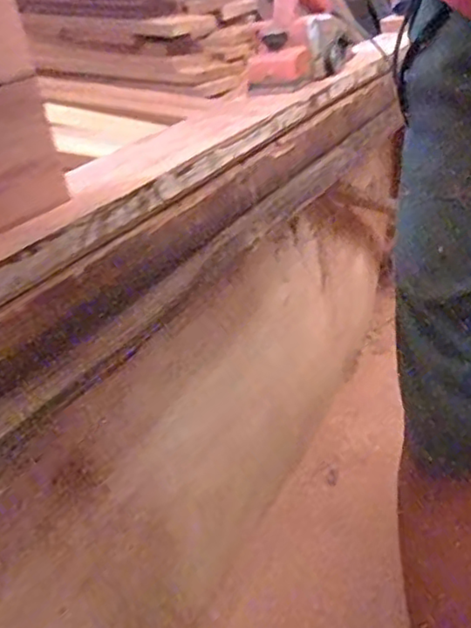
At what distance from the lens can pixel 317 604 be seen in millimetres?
1034

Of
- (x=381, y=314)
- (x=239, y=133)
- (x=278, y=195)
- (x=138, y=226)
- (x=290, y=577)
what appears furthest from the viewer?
(x=381, y=314)

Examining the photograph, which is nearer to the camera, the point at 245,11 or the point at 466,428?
the point at 466,428

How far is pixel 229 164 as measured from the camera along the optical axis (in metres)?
0.69

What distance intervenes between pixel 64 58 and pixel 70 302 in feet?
2.93

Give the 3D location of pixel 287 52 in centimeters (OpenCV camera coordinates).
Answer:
(7.3, -37.5, 87.0)

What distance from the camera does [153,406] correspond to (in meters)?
0.86

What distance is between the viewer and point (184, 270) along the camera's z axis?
2.135ft

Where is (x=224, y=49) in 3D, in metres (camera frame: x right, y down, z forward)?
(-0.023, -0.558, 1.292)

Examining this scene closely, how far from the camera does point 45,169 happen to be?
1.749 feet

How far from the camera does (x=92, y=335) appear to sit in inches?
22.02

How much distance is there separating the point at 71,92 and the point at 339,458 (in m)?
0.84

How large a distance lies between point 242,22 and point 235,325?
78.6 cm

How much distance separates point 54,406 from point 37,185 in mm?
176

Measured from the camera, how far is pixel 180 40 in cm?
123.6

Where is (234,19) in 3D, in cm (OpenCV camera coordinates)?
(-0.4, -65.0, 134.5)

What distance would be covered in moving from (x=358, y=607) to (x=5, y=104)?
0.88 meters

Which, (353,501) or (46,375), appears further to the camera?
(353,501)

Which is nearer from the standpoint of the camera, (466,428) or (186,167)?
(466,428)

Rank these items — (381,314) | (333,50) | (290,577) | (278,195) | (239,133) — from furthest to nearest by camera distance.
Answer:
(381,314) → (290,577) → (333,50) → (278,195) → (239,133)

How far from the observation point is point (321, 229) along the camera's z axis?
1.16 meters

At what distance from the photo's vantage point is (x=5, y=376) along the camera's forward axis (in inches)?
19.40

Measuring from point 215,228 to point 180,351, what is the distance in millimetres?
246
